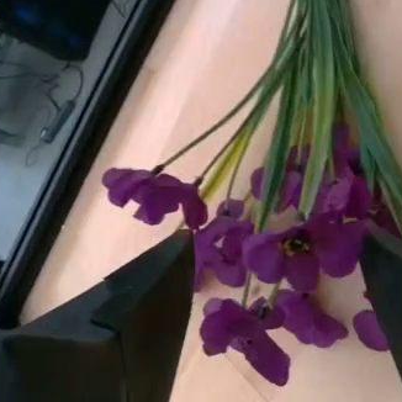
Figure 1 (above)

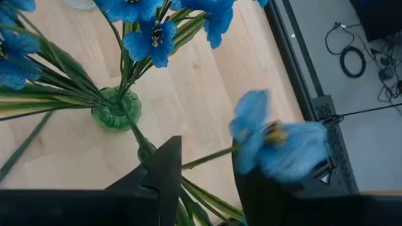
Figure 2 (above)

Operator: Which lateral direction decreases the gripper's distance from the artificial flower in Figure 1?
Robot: Right
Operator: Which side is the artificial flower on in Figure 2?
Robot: Left
